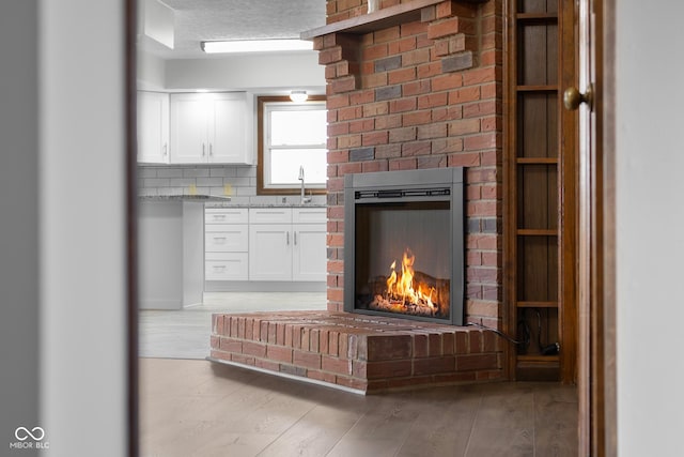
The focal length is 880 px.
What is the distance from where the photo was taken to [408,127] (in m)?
4.37

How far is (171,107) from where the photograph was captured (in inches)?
370

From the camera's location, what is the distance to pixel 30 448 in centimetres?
146

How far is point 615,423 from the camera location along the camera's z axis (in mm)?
1662

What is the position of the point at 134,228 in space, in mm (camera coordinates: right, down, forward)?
(-363, 0, 1533)

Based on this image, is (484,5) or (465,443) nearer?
(465,443)

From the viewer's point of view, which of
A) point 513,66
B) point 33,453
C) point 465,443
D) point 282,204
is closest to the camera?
point 33,453

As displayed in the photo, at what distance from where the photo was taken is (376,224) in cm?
456

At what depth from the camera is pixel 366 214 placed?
461cm

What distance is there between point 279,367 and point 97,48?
2805 mm

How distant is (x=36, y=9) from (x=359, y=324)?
2801 millimetres

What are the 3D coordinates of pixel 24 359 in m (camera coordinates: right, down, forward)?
(-0.54, 0.22, 1.48)

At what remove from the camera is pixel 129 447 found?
4.93ft

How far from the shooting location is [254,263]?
9078mm

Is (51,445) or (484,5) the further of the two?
(484,5)

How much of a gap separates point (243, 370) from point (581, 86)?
2.77m

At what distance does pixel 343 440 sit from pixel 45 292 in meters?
1.58

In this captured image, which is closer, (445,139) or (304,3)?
(445,139)

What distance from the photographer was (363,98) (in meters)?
4.61

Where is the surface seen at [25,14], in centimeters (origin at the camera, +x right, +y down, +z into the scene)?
(-54, -36, 150)

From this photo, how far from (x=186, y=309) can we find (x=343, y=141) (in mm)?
2966

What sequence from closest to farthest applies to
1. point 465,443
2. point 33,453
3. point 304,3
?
point 33,453 → point 465,443 → point 304,3

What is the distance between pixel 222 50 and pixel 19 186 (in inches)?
281
